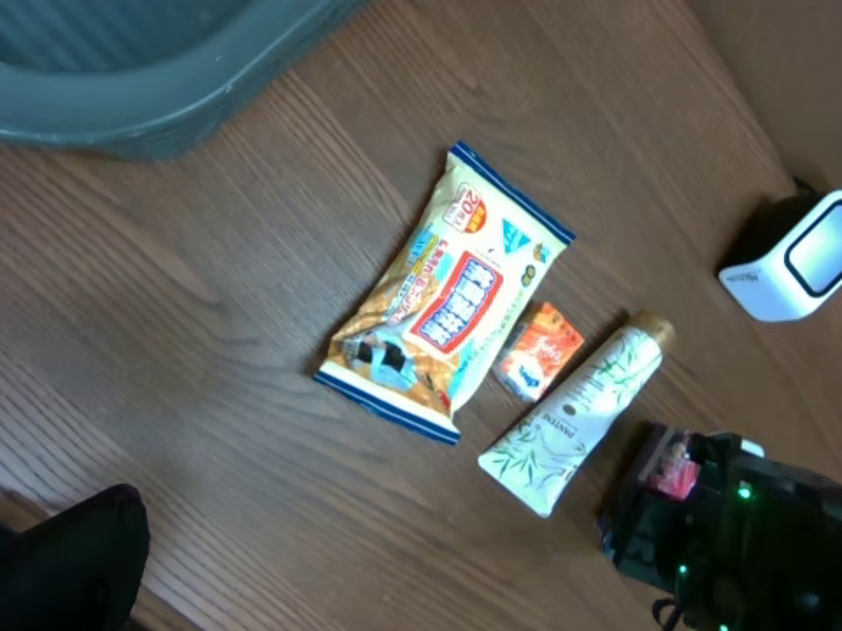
If x-coordinates increased from the right edge toward the left edge, would the orange packet at x=544, y=344 have a lower x-coordinate than the white barcode scanner?
Answer: no
If I'm setting the white barcode scanner down, will it need less room than the orange packet at x=544, y=344?
Answer: no
Should a claim that the orange packet at x=544, y=344 takes up less space than the white barcode scanner be corrected?
Answer: no
If this image were projected onto a thin translucent screen, which side of the white barcode scanner would the orange packet at x=544, y=344 seem to be on, left or right, to someone standing beside the projector?
Answer: left
In image coordinates where y increases downward, which object has the bigger y value: the orange packet at x=544, y=344 or the white barcode scanner?
Answer: the orange packet
